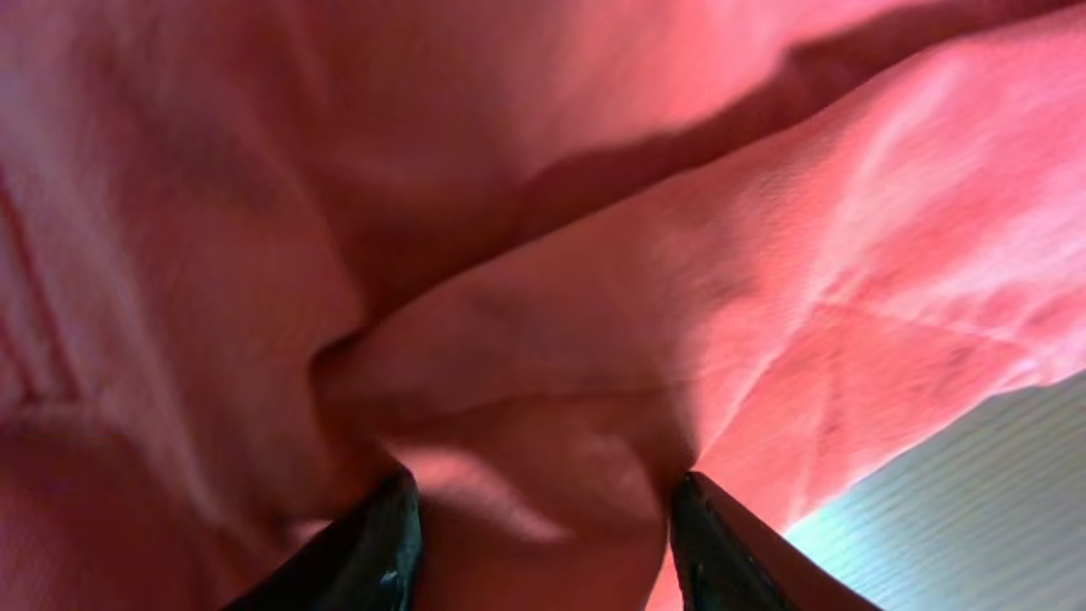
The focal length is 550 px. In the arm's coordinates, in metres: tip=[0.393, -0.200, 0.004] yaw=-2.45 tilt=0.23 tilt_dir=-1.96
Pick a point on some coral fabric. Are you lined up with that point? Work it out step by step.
Coral fabric: at (560, 248)
Going straight down, the gripper lands at: (538, 490)
Error right in the image ≈ 0.005 m
Error up in the image ≈ 0.042 m
Image right, in the arm's axes = (cos(yaw), sin(yaw)) = (cos(-2.45), sin(-2.45)) = (-0.770, -0.638)
Image up, in the arm's axes = (-sin(yaw), cos(yaw)) = (0.638, -0.770)
Move = error right · image right + error up · image up = 0.005 · (-0.770, -0.638) + 0.042 · (0.638, -0.770) = (0.023, -0.036) m
New position = tip + move = (0.393, -0.200) + (0.023, -0.036) = (0.416, -0.236) m
Distance to move = √(0.023² + (-0.036)²) = 0.043 m
Lined up (within 0.02 m)? 0.043 ≥ 0.02, so no
